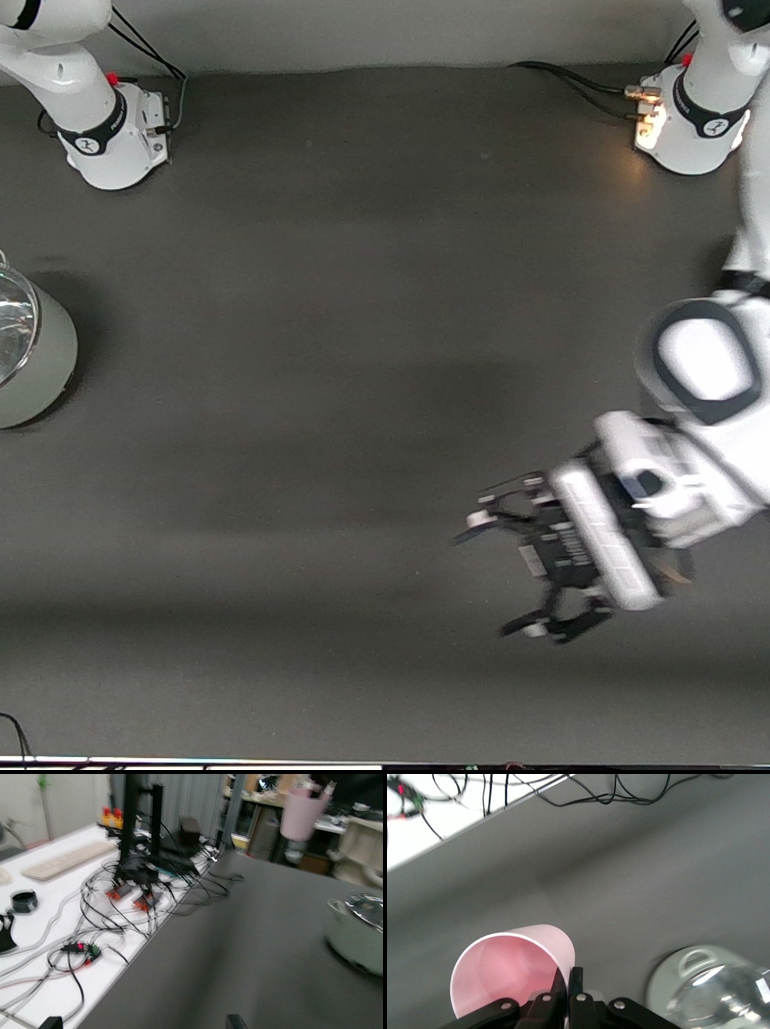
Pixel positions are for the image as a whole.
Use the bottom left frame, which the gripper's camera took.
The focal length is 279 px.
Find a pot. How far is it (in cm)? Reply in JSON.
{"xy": [361, 932], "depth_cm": 71.7}
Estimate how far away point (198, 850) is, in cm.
126.6
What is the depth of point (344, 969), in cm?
75.6
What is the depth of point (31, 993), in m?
0.605
